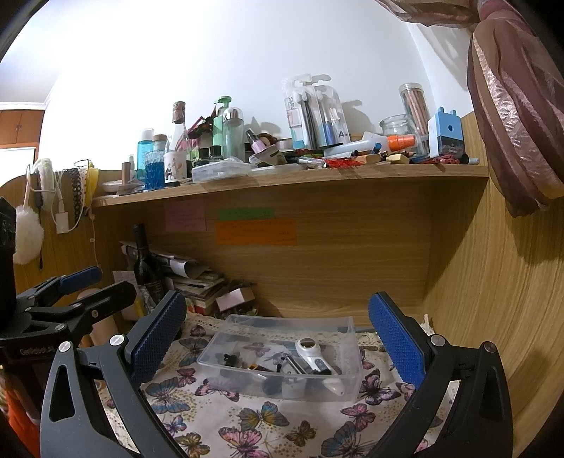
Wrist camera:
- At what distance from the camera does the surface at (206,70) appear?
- 47.8 centimeters
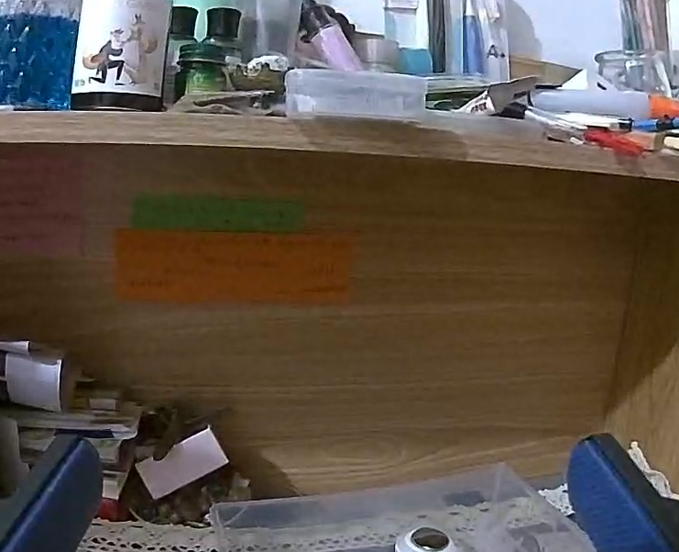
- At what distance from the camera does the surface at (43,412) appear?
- 37.1 centimeters
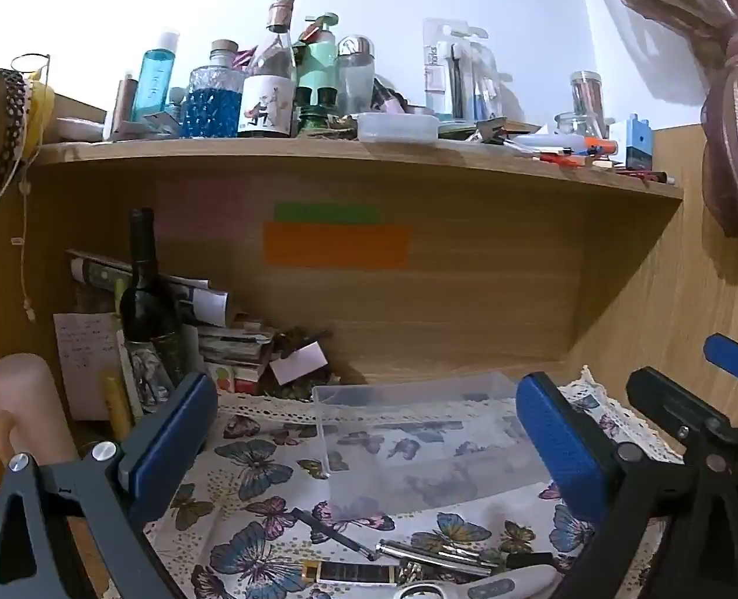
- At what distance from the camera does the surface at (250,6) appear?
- 39.8 centimeters
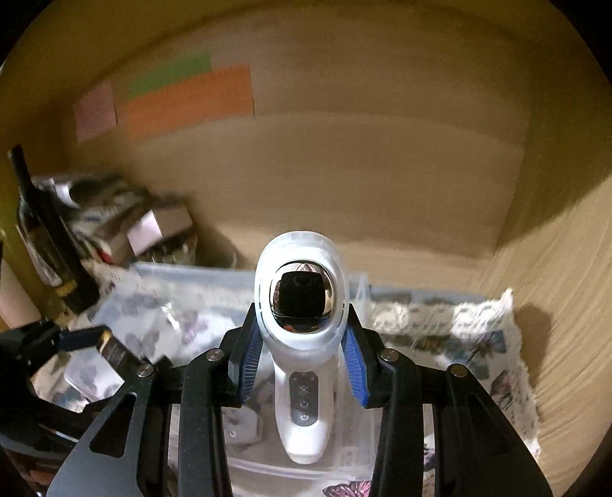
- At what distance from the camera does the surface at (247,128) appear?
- 23.0 centimeters
